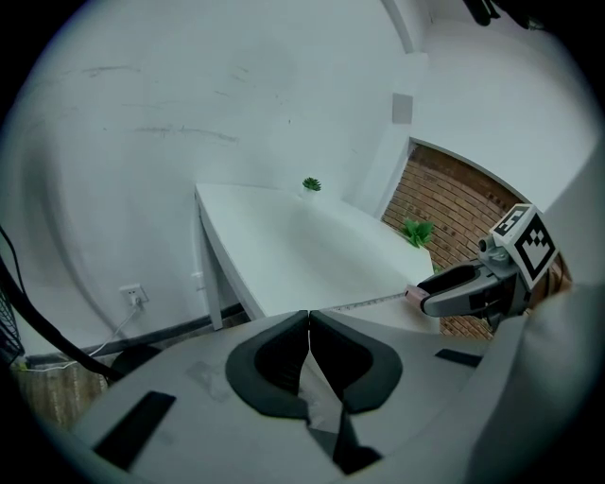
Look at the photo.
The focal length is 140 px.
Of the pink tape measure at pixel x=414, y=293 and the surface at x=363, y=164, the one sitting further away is the surface at x=363, y=164.
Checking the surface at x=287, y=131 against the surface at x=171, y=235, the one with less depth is the surface at x=171, y=235.
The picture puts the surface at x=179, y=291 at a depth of 17 inches.
